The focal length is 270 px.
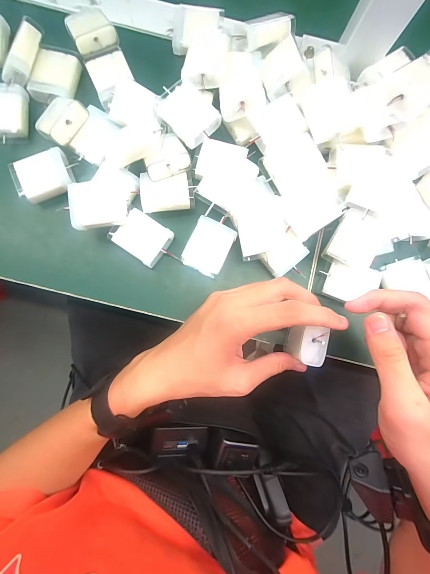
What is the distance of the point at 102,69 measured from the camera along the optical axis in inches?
10.90

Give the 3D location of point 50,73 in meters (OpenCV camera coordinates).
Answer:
(-0.167, -0.216, 0.274)

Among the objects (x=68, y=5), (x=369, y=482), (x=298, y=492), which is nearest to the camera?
(x=369, y=482)

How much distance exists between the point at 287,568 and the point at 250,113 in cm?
48.1

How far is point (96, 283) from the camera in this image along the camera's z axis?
10.79 inches

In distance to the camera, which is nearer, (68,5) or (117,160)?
(117,160)

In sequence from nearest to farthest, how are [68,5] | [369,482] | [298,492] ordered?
[369,482], [68,5], [298,492]

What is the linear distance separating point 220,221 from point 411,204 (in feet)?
0.616

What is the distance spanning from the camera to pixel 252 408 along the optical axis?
42.9 cm

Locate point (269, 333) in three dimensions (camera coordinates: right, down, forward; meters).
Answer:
(0.057, 0.049, 0.282)

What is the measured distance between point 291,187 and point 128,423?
273 millimetres

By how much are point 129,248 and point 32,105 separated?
7.65 inches

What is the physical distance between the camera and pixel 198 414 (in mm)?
418

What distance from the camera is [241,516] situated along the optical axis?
1.082ft

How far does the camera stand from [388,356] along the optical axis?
18.2 cm

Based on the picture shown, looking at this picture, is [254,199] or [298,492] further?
[298,492]

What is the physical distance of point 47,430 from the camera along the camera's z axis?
0.902ft

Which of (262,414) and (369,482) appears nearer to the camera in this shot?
(369,482)

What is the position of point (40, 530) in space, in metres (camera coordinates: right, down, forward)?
(-0.154, 0.215, 0.240)

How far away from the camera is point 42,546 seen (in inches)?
9.09

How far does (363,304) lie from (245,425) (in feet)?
0.998

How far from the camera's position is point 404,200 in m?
0.264
